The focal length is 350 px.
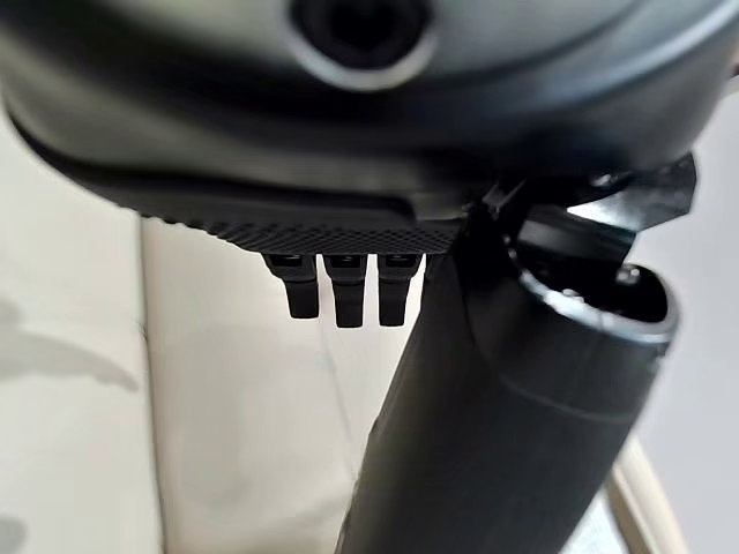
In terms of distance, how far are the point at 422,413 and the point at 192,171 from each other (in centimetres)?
7.3

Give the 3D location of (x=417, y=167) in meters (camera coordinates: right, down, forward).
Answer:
(0.005, -0.021, 0.060)

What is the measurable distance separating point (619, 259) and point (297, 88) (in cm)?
6.5

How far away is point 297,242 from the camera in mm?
89

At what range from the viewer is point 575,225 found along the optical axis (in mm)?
65

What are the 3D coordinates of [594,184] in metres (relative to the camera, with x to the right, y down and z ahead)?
(0.037, -0.019, 0.062)

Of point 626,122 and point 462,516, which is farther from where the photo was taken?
point 462,516

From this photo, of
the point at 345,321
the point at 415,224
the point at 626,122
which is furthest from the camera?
the point at 345,321

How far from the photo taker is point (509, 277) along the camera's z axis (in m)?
0.069

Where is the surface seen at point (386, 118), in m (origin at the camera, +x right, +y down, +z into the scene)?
(0.000, -0.026, 0.053)

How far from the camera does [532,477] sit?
0.255 ft

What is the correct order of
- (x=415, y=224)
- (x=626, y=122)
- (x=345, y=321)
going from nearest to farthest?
(x=626, y=122)
(x=415, y=224)
(x=345, y=321)

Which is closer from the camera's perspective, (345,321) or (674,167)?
(674,167)

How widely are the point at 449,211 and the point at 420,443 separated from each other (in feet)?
0.193

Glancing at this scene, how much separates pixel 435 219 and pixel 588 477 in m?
0.064

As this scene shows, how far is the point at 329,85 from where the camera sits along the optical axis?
0.166 ft

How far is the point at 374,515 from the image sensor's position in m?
0.099

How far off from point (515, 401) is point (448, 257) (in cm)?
3.4

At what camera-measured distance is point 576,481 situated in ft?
0.246

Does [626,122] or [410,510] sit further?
[410,510]

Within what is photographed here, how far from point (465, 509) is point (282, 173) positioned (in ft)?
0.280

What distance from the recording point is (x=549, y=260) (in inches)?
2.75

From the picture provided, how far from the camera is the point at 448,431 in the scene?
84 mm
